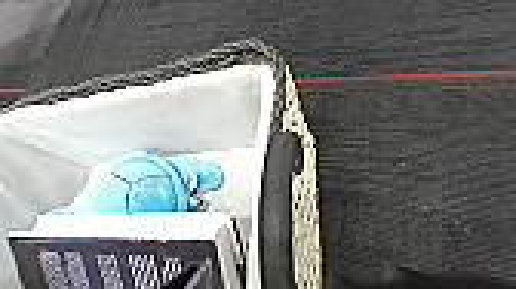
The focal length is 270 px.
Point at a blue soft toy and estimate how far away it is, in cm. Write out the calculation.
Location: (148, 182)
Edge pixels: (86, 185), (218, 180)
Span in pixels = √((218 − 86)² + (185 − 180)²) = 132 px
Real span ≈ 15.8 cm
Depth = focal length × real span ÷ span in pixels = 270 × 15.8 ÷ 132 = 32.3 cm
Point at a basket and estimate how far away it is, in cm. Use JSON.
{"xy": [213, 102], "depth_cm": 25.9}
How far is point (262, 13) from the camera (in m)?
0.475
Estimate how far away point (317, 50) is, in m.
0.402
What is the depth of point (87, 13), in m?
0.719
